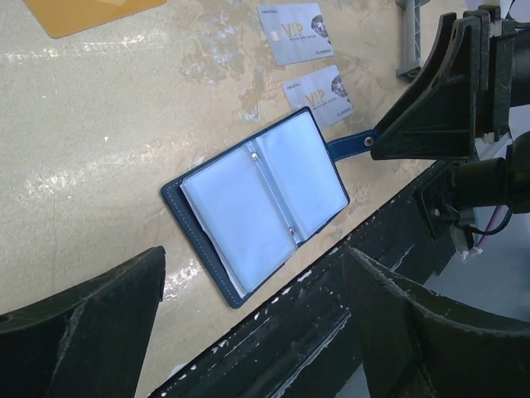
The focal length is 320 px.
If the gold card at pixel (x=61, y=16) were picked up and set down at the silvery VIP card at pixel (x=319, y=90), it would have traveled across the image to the right.
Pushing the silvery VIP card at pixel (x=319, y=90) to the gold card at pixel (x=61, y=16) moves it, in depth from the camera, closer
